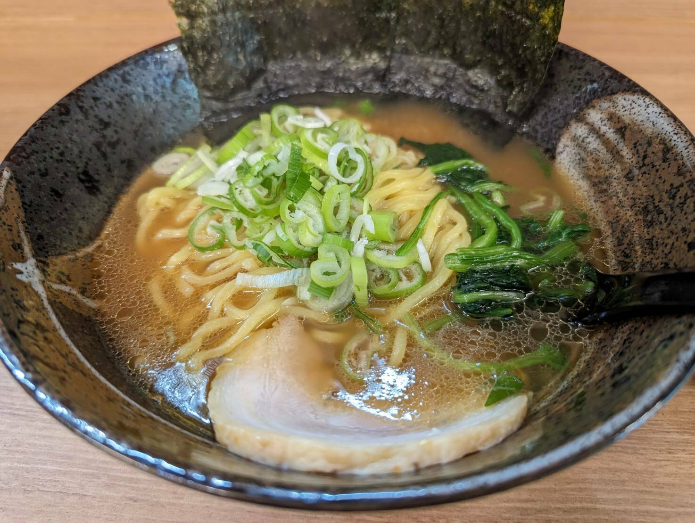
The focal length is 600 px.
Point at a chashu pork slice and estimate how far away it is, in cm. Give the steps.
Pixel: (322, 424)
Edge pixels: (210, 388), (494, 444)
Size in pixels = √((494 - 210)² + (444 - 388)²) = 289 px
Actual size ≈ 8.3 cm
Depth = focal length × actual size / size in pixels = 600 × 8.3 / 289 = 17.2 cm
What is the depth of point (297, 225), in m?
0.214
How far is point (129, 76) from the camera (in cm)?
25.1
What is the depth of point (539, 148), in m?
0.260
